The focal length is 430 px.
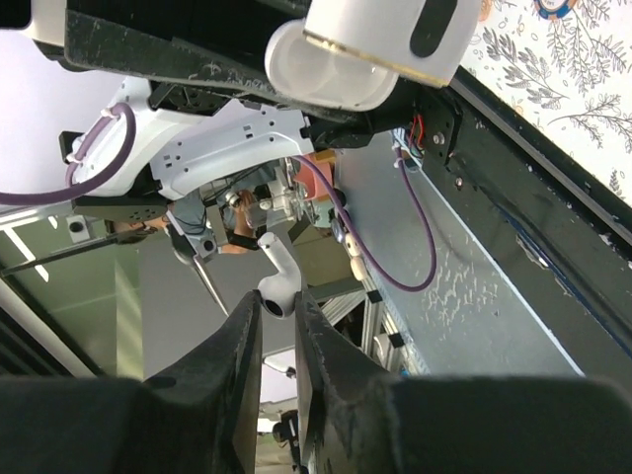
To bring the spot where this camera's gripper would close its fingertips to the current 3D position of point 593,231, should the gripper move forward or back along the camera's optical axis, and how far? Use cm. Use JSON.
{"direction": "forward", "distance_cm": 19.4}

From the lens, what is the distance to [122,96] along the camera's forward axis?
0.363 metres

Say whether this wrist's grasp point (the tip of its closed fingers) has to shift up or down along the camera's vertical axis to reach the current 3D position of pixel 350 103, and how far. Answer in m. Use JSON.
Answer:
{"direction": "up", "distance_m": 0.065}

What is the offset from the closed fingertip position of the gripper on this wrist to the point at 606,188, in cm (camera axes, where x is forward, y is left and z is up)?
(17.6, -22.3, 5.5)

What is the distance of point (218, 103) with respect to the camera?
13.20 inches

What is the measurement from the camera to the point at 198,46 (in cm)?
16.1

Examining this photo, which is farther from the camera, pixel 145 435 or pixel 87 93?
pixel 87 93

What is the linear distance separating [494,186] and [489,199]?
1.7 centimetres

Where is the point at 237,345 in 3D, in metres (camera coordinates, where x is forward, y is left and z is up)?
(0.089, 0.017, -0.023)

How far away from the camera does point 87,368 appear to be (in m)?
3.552

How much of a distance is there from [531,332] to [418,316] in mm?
298

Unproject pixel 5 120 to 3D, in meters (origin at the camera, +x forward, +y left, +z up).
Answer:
(0.689, 0.534, 0.200)

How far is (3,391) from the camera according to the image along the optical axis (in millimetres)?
31

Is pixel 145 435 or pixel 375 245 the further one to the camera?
pixel 375 245

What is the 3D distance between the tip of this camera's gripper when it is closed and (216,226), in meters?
0.876

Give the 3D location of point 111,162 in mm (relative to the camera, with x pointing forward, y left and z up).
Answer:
(387, 193, 70)

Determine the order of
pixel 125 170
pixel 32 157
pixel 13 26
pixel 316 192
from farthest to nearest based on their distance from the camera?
pixel 316 192 > pixel 32 157 > pixel 125 170 > pixel 13 26

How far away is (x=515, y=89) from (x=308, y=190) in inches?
27.55

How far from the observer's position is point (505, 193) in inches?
17.09

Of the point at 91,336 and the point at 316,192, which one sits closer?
the point at 316,192

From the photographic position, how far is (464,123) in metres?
0.466

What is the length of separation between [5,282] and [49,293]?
0.379 m

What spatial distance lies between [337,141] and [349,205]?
0.446m

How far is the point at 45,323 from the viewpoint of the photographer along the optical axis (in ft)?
10.261

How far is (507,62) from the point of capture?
38.4 centimetres

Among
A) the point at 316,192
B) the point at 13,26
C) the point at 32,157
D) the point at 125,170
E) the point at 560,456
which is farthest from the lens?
the point at 316,192

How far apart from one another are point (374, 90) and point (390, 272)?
68.4 centimetres
